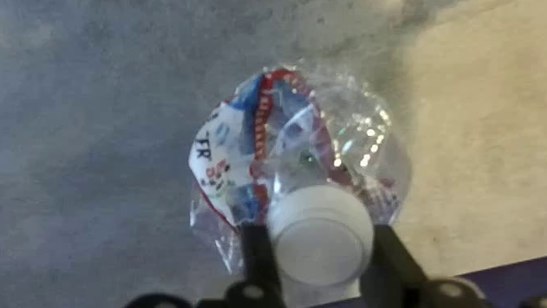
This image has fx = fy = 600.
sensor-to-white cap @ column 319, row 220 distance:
0.15 meters.
